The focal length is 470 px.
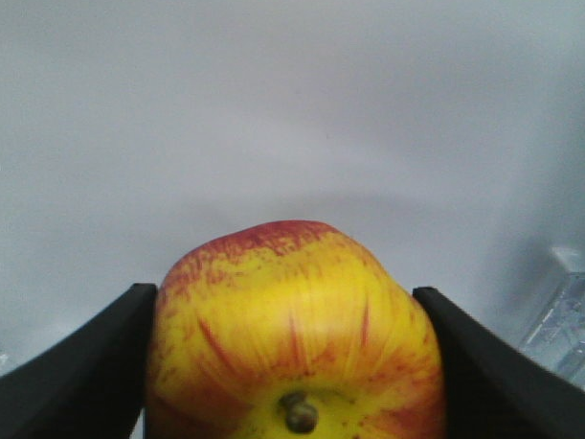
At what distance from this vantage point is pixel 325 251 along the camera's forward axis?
0.10 m

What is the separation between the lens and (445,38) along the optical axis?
144 mm

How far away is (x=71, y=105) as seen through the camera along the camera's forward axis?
5.85 inches

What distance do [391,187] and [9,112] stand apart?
12.8cm

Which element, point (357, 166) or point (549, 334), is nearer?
point (357, 166)

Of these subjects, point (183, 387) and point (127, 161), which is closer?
point (183, 387)

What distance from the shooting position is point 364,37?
14.2 centimetres

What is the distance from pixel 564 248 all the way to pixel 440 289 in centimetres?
4.8

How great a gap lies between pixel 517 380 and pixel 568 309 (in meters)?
0.13

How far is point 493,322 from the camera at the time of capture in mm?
199

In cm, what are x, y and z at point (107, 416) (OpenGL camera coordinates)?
(-3.4, -3.7, -9.0)

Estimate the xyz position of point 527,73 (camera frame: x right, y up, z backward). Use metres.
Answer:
(0.074, 0.046, -0.150)

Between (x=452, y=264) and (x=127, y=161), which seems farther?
(x=452, y=264)

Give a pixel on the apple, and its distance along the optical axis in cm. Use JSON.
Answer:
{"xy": [294, 342], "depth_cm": 8.5}

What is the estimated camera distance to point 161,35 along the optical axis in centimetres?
13.9

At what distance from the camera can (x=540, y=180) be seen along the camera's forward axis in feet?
0.55

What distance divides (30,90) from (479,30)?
140 mm

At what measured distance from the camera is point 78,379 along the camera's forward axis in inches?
3.01
